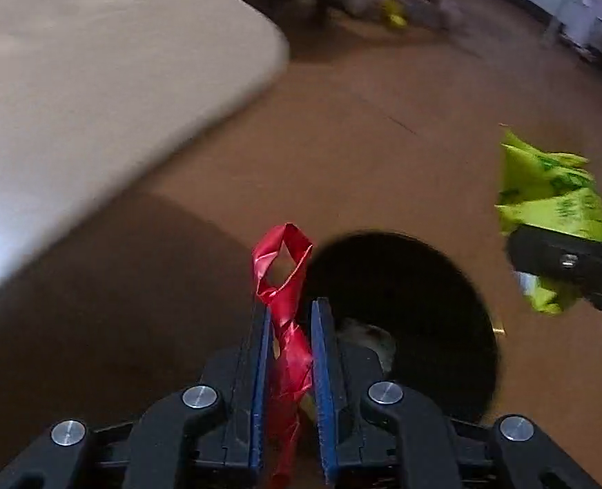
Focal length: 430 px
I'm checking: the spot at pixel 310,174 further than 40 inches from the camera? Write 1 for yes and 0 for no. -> 0
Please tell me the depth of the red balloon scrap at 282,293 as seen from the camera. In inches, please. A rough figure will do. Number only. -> 5
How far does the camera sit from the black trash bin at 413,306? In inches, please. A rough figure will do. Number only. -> 21
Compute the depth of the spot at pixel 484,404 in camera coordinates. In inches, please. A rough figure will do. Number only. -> 15
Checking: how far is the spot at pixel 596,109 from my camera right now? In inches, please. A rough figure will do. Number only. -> 68
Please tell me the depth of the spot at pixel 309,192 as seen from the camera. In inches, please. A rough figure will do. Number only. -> 32
